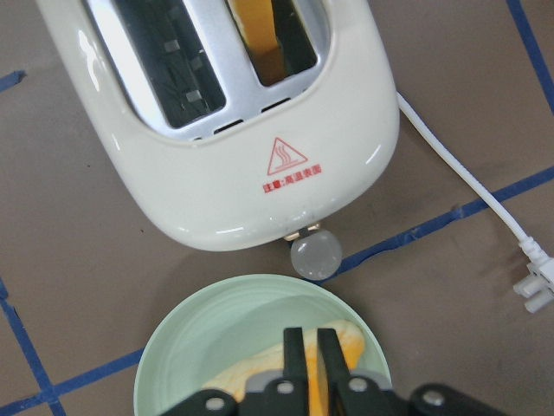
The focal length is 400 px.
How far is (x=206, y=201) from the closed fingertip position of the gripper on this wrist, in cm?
7.5

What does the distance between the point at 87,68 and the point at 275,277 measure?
190 millimetres

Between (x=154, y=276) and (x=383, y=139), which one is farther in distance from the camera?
(x=154, y=276)

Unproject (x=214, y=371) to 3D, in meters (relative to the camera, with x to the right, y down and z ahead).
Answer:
(-0.054, 0.132, 0.319)

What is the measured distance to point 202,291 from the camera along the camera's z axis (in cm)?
29.6

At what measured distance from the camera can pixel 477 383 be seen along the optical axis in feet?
1.063

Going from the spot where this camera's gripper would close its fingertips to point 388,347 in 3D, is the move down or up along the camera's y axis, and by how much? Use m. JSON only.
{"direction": "down", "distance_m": 0.054}

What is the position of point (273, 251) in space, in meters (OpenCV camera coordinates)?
(-0.007, 0.037, 0.321)

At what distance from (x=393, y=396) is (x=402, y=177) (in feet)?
0.735

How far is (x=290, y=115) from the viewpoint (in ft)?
0.540

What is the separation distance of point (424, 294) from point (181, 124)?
241 mm

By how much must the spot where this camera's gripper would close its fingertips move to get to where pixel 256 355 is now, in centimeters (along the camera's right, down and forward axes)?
(-3.1, 5.6, 15.0)

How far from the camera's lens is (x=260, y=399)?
0.361ft

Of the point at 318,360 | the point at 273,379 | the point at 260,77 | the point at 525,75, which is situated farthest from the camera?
the point at 525,75

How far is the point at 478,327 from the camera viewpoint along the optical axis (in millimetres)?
322

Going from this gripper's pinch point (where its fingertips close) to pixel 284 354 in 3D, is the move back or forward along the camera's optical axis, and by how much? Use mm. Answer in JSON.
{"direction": "back", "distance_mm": 24}

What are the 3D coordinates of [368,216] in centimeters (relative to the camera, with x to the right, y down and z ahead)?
(6.9, 0.9, 31.9)

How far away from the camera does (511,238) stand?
0.319 metres

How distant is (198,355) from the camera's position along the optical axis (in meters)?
0.318

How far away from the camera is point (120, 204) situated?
320 mm

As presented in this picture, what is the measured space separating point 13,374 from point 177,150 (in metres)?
0.291

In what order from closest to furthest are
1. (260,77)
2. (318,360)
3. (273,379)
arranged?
(273,379)
(318,360)
(260,77)

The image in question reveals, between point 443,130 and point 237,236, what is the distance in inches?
8.62

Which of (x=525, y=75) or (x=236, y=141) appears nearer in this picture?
(x=236, y=141)

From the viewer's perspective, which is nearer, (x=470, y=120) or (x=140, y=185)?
(x=140, y=185)

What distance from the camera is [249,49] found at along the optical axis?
17.0 cm

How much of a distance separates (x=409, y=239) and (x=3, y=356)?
34.5 cm
